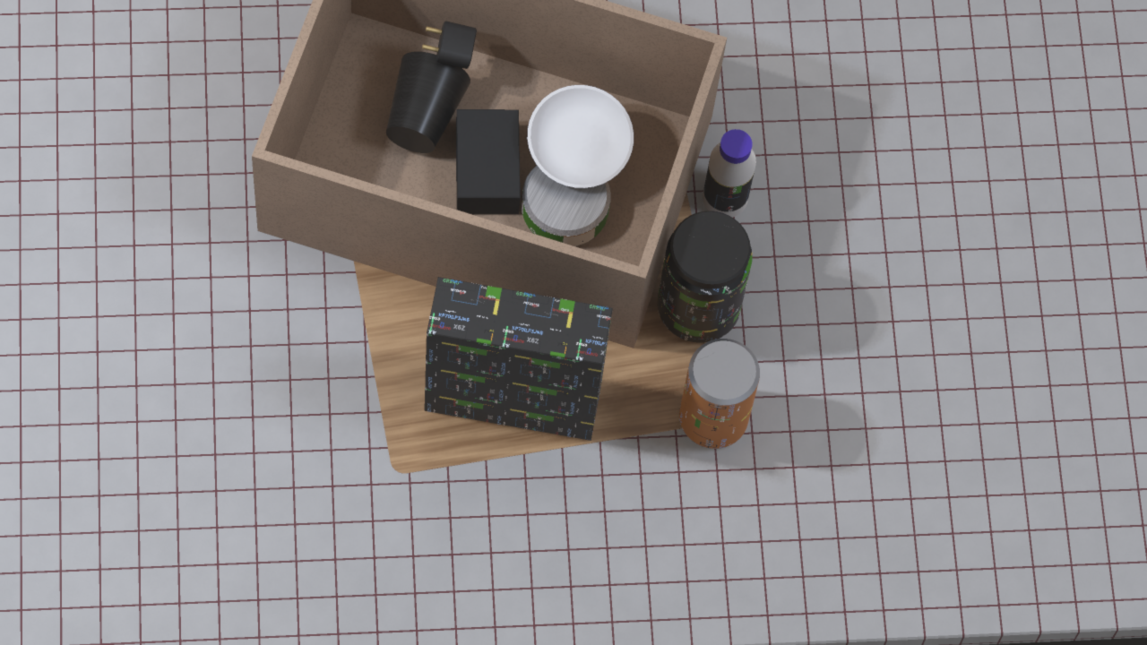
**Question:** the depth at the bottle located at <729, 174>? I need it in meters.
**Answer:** Roughly 3.46 m

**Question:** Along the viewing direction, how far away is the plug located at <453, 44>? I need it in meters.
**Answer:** Roughly 3.49 m

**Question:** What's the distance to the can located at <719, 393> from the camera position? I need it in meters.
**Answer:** Roughly 3.34 m

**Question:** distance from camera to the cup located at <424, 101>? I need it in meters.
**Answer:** Roughly 3.50 m

